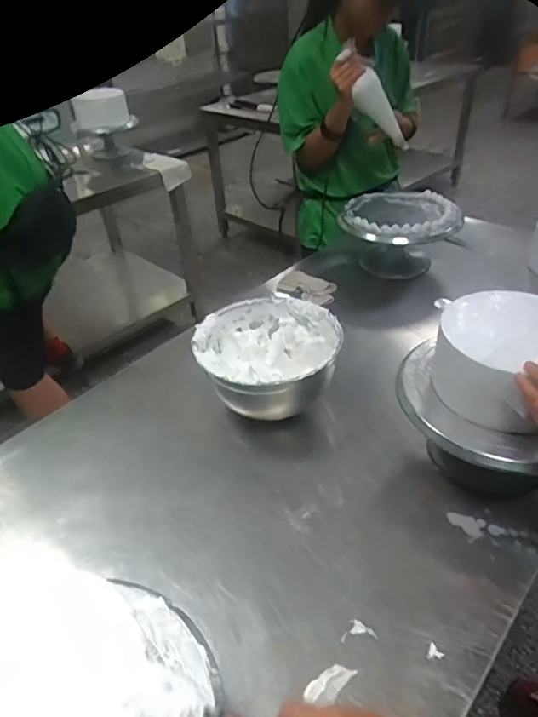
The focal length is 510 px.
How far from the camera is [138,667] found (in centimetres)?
38.4

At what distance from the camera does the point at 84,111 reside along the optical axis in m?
1.990

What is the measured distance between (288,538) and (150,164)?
1.597 metres

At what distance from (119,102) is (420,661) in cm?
197.8

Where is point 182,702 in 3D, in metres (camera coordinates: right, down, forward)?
(-0.060, 0.238, 0.355)

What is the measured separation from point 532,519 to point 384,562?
26.4cm

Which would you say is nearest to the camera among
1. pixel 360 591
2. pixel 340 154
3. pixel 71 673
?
pixel 71 673

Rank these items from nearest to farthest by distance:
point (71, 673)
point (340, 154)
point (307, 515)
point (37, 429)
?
point (71, 673)
point (307, 515)
point (37, 429)
point (340, 154)

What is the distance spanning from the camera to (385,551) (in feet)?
2.272

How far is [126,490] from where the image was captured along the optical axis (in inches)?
31.42

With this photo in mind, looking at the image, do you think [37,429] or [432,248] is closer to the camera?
[37,429]

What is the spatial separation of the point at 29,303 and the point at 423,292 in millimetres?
1039

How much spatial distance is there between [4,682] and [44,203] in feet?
3.749

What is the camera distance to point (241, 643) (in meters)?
0.612

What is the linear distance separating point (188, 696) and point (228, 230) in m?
2.633

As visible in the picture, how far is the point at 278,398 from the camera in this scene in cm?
81.7

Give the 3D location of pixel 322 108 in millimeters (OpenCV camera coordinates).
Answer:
(126, -594, 1219)

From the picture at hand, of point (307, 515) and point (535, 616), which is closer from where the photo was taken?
point (307, 515)

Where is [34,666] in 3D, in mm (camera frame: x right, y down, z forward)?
(-181, 238, 396)

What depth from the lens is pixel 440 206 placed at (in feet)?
3.678

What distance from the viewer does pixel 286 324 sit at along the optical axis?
936 mm

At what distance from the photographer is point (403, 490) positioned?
0.766m

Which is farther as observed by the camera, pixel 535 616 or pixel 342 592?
pixel 535 616
